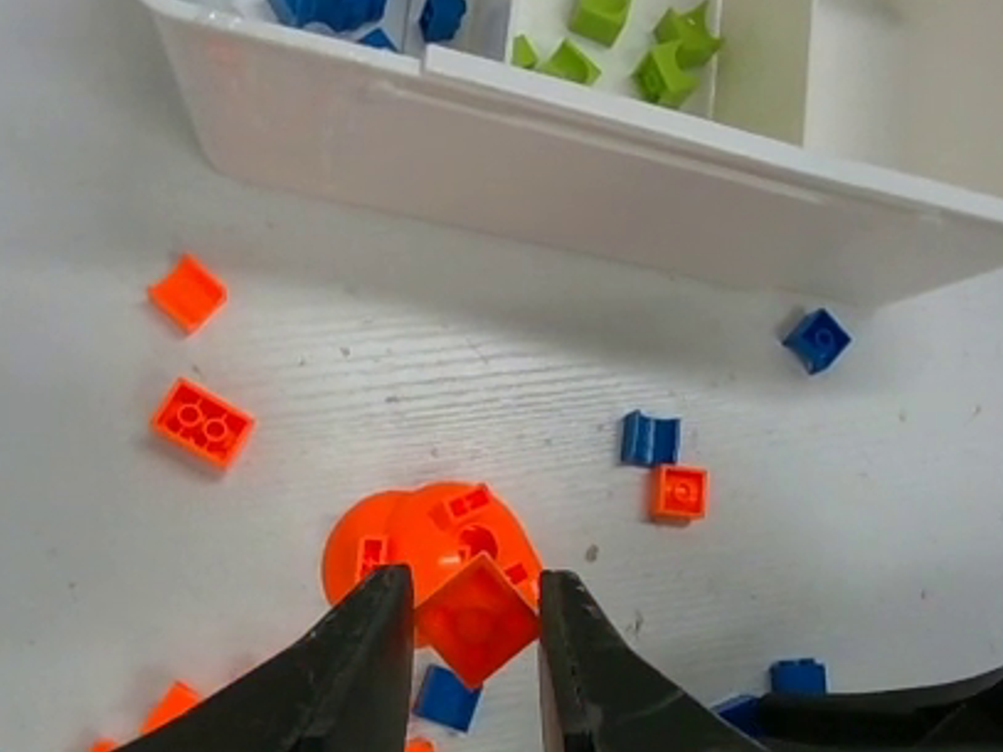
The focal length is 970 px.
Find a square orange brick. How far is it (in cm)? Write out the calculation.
Location: (476, 620)
Endpoints: (441, 654), (516, 587)
Size in pixels = √((516 - 441)² + (654 - 587)²) = 101 px
Physical size ≈ 1.6 cm
Distance = focal length × physical size / size in pixels = 970 × 1.6 / 101 = 15.4 cm
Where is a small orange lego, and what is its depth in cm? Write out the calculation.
Location: (190, 420)
Endpoints: (164, 401), (242, 447)
Size in pixels = √((242 - 164)² + (447 - 401)²) = 91 px
Physical size ≈ 2.5 cm
Distance = focal length × physical size / size in pixels = 970 × 2.5 / 91 = 26.6 cm
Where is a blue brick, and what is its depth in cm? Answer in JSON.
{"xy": [449, 703], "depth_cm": 28.1}
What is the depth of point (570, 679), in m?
0.100
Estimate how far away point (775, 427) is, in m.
0.330
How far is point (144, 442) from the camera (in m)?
0.273
